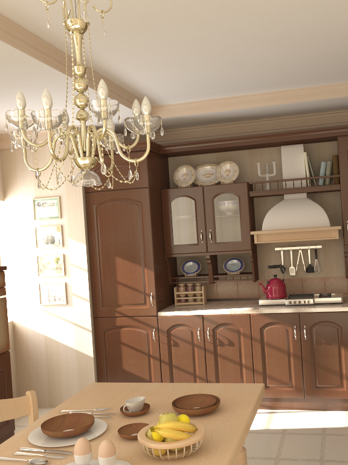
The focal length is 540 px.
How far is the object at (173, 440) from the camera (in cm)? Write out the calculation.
Opposite edges: (173, 430), (173, 451)
True span ≈ 7.0 cm
Apparent span = 451 − 430 = 21 px
Depth = focal length × true span ÷ apparent span = 540 × 7.0 ÷ 21 = 180.0 cm
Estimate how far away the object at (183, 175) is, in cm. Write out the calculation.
Opposite edges: (184, 164), (184, 187)
True span ≈ 20.8 cm
Apparent span = 187 − 164 = 23 px
Depth = focal length × true span ÷ apparent span = 540 × 20.8 ÷ 23 = 488.3 cm
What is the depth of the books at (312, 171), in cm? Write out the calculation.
Opposite edges: (307, 153), (313, 185)
True span ≈ 29.1 cm
Apparent span = √((313 − 307)² + (185 − 153)²) = 33 px
Depth = focal length × true span ÷ apparent span = 540 × 29.1 ÷ 33 = 476.2 cm
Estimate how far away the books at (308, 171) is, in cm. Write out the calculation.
Opposite edges: (304, 152), (311, 186)
True span ≈ 31.0 cm
Apparent span = √((311 − 304)² + (186 − 152)²) = 35 px
Depth = focal length × true span ÷ apparent span = 540 × 31.0 ÷ 35 = 478.3 cm
